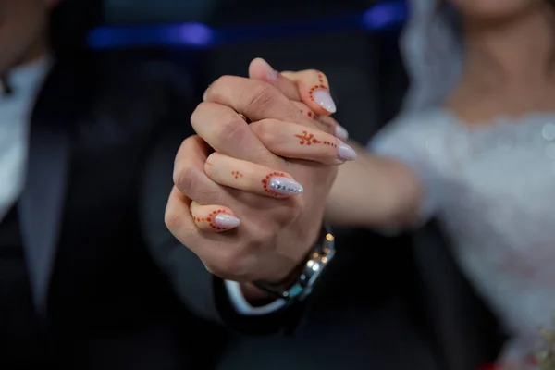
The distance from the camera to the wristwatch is 52 centimeters.
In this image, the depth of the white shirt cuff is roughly 55 centimeters.
